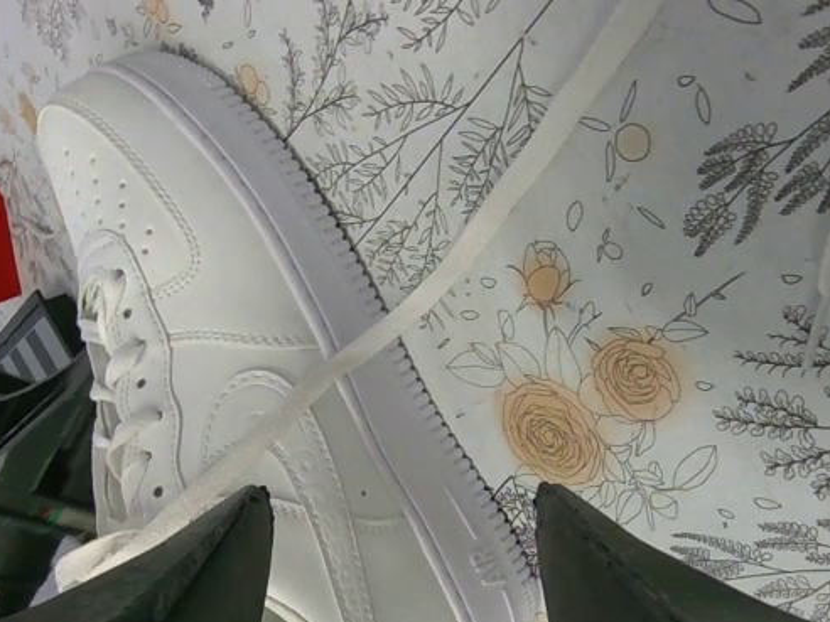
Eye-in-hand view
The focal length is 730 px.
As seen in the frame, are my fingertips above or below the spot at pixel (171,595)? The fingertips appear above the spot at pixel (171,595) in the frame.
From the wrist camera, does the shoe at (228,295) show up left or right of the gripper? My answer: left.
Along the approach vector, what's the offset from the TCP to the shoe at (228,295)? Approx. 11.3 cm.
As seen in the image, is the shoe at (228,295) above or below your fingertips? The shoe at (228,295) appears above the fingertips in the image.
